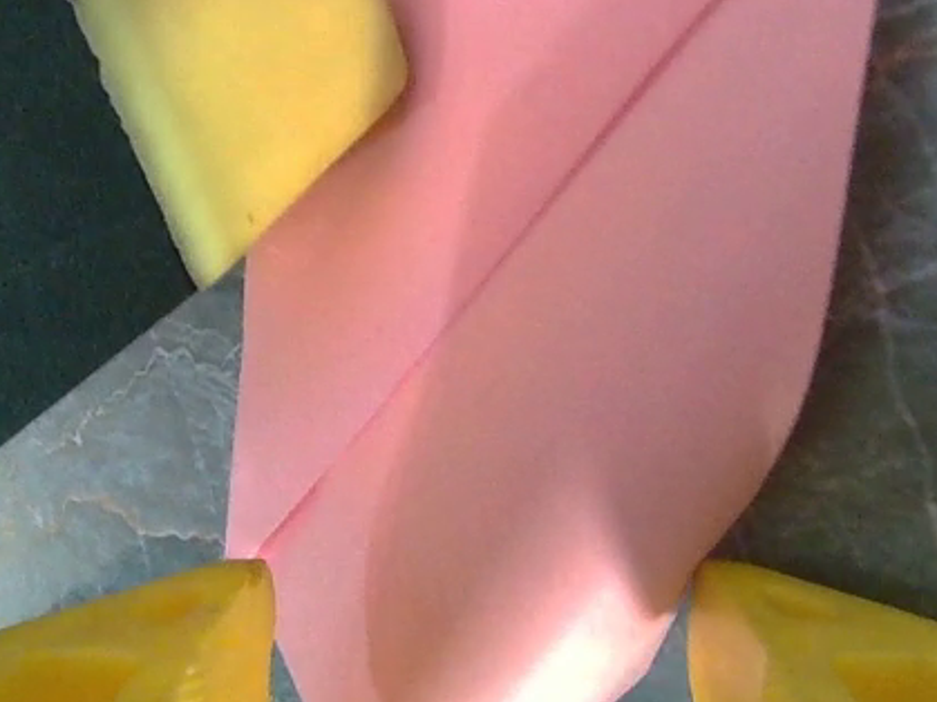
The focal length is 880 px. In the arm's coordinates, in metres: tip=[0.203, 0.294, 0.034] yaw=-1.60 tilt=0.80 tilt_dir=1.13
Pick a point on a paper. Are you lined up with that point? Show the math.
Paper: pixel (533, 325)
Where the gripper would land, going straight down: (561, 560)
Gap right in the image ~ -0.006 m
Gap up in the image ~ 0.027 m
Image right, in the arm's axes = (cos(yaw), sin(yaw)) = (cos(-1.60), sin(-1.60)) = (-0.029, -1.000)
Image up, in the arm's axes = (-sin(yaw), cos(yaw)) = (1.000, -0.029)
Move = gap right * image right + gap up * image up = -0.006 * (-0.029, -1.000) + 0.027 * (1.000, -0.029) = (0.027, 0.005) m
Goal = tip + move = (0.203, 0.294) + (0.027, 0.005) = (0.230, 0.299) m
Length of the move = sqrt(0.027**2 + 0.005**2) = 0.027 m
Lined up (within 0.02 m)? 0.027 >= 0.02, so no
